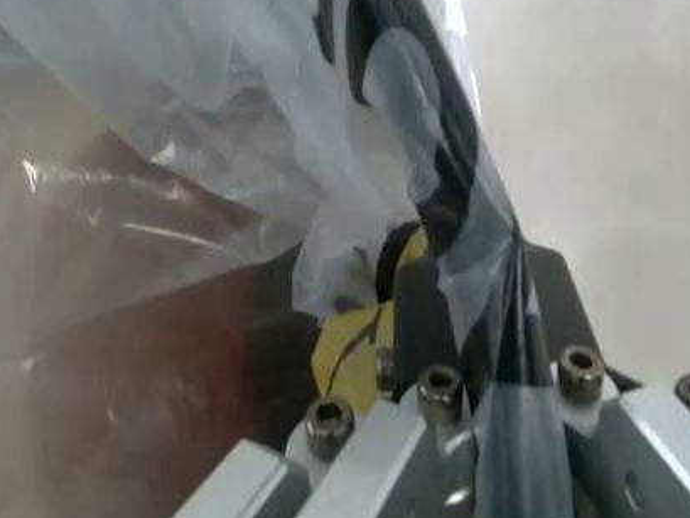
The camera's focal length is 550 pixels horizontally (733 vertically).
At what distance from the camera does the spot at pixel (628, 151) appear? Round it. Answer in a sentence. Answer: In camera coordinates, the spot at pixel (628, 151) has a depth of 0.46m.
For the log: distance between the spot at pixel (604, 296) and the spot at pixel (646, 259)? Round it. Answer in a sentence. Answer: The estimated distance from the spot at pixel (646, 259) to the spot at pixel (604, 296) is 0.06m.
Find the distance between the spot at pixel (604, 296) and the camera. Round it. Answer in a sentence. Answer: In this image, the depth of the spot at pixel (604, 296) is roughly 0.53m.
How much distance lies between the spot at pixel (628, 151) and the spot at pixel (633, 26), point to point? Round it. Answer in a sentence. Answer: The actual distance between the spot at pixel (628, 151) and the spot at pixel (633, 26) is close to 0.08m.
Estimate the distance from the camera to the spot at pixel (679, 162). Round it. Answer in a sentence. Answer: The camera sees the spot at pixel (679, 162) at a depth of 0.43m.
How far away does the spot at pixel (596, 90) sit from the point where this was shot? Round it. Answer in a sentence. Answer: From the look of it, the spot at pixel (596, 90) is 0.48m from the camera.
